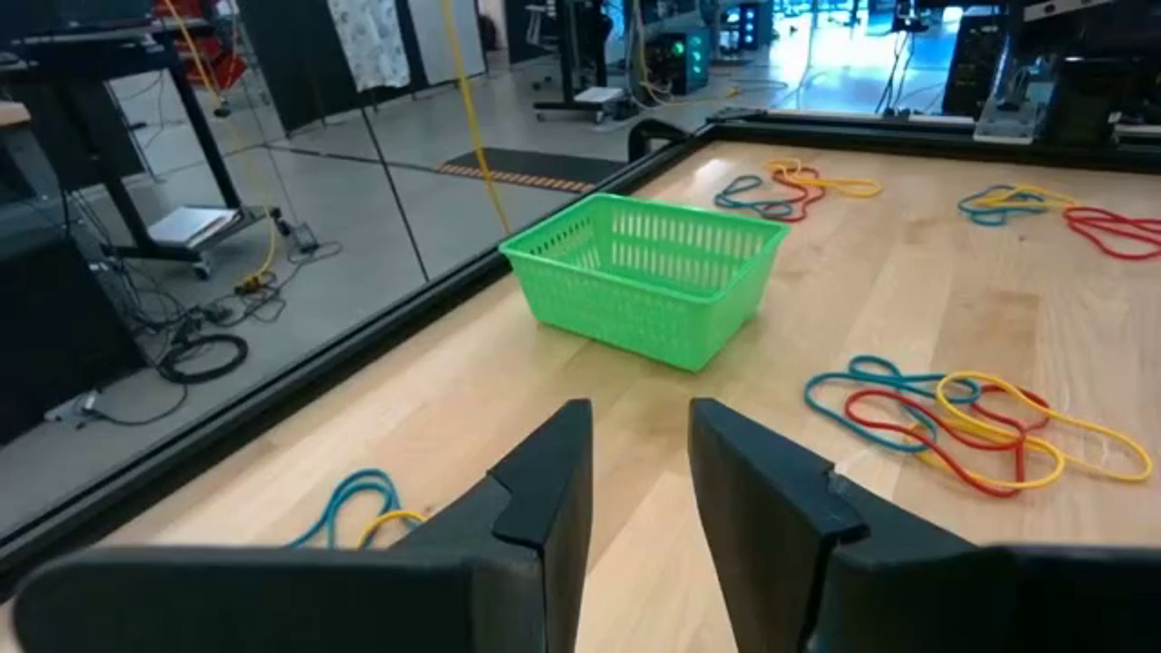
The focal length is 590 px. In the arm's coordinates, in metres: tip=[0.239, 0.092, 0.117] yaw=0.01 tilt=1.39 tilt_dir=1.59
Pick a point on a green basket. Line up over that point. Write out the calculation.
Green basket: pixel (672, 271)
Where the gripper would land: below the picture
Error right in the picture ≈ 0.044 m
Error up in the picture ≈ 0.304 m
Picture right, in the arm's axes = (cos(yaw), sin(yaw)) = (cos(0.01), sin(0.01)) = (1.000, 0.010)
Picture up, in the arm's axes = (-sin(yaw), cos(yaw)) = (-0.010, 1.000)
Move = error right · picture right + error up · picture up = 0.044 · (1.000, 0.010) + 0.304 · (-0.010, 1.000) = (0.041, 0.304) m
Target = tip + move = (0.239, 0.092) + (0.041, 0.304) = (0.280, 0.396) m
Length of the move = √(0.041² + 0.304²) = 0.307 m
Lined up to begin with (within 0.02 m)? 0.307 ≥ 0.02, so no
